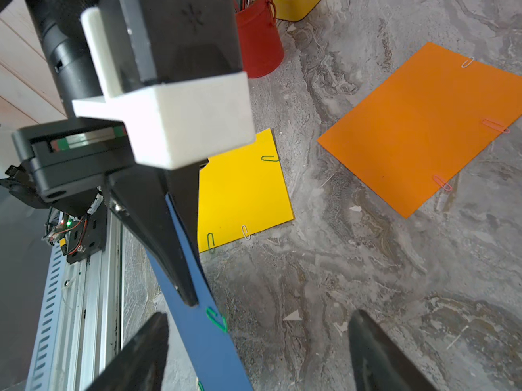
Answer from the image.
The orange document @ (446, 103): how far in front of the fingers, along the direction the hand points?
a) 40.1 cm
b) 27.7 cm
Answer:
b
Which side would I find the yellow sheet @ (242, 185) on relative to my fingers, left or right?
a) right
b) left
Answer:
b
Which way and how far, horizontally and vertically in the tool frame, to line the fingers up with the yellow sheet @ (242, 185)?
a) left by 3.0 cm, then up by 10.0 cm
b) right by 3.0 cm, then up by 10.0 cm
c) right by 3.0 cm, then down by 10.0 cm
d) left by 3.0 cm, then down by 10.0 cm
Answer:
d
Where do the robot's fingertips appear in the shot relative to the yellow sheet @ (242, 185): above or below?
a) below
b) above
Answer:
a
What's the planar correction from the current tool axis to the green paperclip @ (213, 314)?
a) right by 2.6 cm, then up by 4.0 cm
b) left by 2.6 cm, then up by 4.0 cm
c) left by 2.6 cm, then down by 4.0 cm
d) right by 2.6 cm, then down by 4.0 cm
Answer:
c
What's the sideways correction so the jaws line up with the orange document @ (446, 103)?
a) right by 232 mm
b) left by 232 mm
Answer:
a
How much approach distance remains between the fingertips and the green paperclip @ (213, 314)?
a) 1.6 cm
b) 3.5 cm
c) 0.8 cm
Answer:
b
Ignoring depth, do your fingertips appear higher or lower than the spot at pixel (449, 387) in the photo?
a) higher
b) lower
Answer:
a
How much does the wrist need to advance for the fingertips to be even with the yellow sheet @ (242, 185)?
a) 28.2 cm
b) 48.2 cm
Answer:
a
